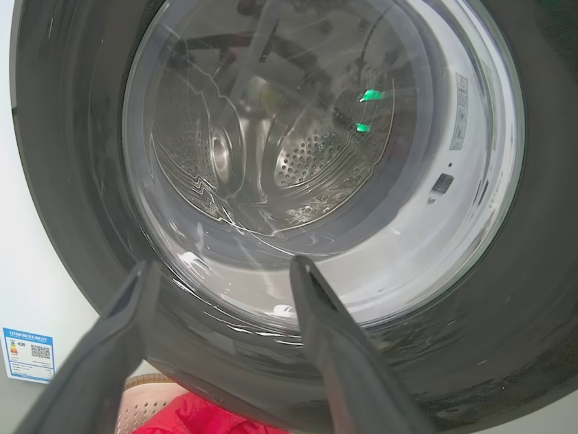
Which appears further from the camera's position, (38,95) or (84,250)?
(84,250)

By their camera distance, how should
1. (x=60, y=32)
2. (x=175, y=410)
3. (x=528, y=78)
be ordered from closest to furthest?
(x=60, y=32) → (x=528, y=78) → (x=175, y=410)

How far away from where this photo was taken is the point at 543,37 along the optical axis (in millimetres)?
261

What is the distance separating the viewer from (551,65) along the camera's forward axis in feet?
0.883

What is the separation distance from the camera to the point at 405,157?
1.190 feet

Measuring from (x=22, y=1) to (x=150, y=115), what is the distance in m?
0.123

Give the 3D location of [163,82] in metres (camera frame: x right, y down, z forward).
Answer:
(-0.110, -0.118, 0.280)

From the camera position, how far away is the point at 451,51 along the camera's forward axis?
0.992 ft

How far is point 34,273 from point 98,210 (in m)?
0.138

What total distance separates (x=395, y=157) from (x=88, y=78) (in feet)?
0.973

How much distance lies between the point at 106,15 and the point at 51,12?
3.6 cm

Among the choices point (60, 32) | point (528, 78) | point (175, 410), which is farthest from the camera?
point (175, 410)

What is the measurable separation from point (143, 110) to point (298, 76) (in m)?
0.145

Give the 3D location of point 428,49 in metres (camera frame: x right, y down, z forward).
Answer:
(0.119, -0.144, 0.306)

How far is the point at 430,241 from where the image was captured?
40.0 cm

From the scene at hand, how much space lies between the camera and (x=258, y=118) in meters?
0.330

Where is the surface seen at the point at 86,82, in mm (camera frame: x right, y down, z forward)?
(-158, -105, 238)

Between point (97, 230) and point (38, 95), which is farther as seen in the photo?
point (97, 230)

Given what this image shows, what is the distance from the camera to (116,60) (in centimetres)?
24.3

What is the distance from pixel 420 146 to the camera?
0.353 meters

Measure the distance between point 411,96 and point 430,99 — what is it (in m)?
0.017

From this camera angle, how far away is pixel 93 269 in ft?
0.989

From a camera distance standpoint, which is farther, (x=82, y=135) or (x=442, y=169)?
(x=442, y=169)
